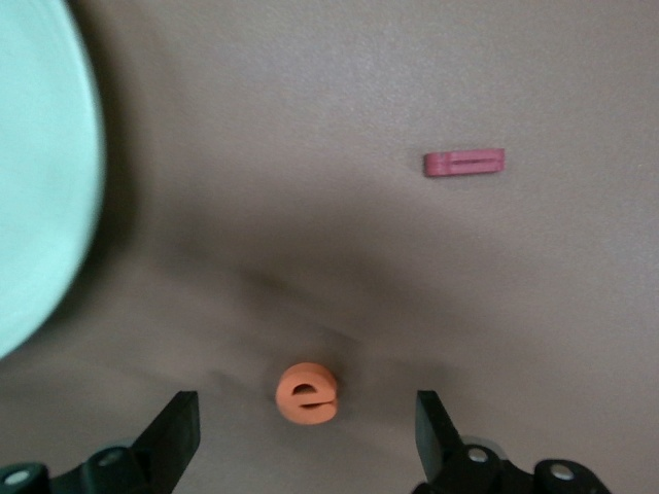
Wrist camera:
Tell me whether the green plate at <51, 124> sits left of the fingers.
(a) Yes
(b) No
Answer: a
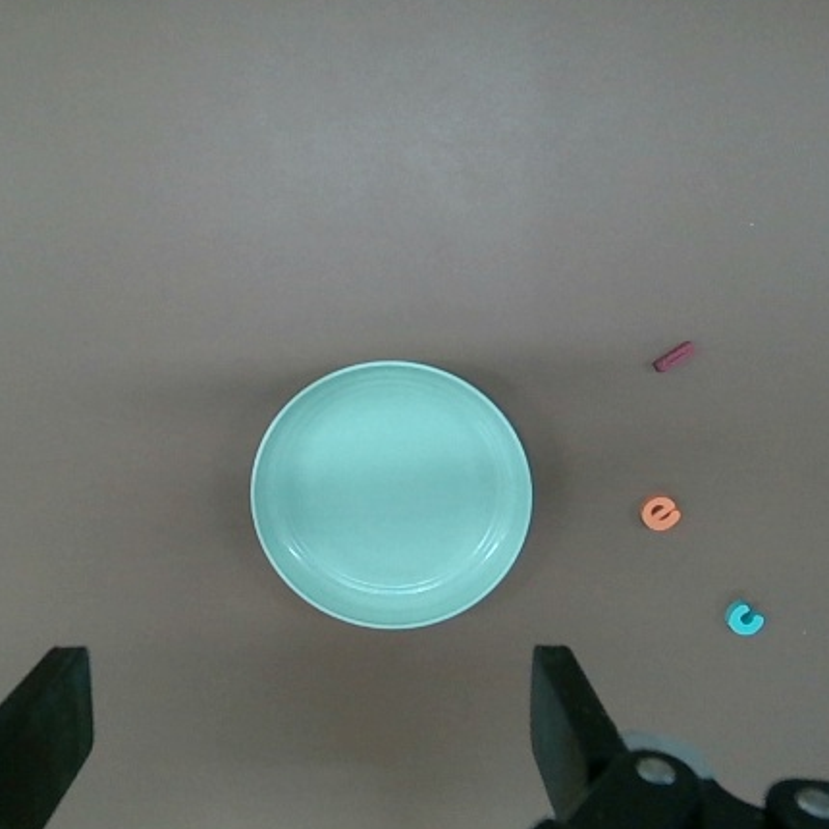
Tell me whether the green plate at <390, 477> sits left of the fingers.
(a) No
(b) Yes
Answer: a
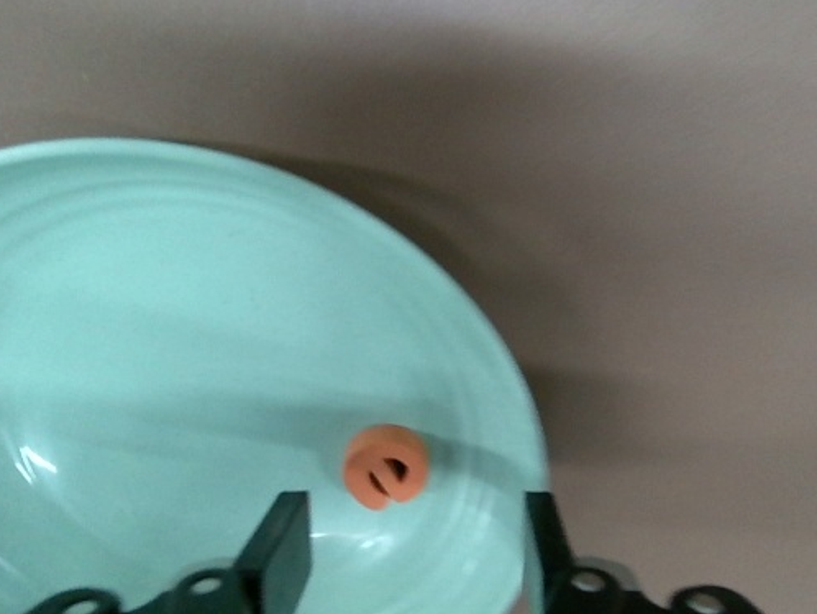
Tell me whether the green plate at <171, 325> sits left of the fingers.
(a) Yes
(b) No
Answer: a
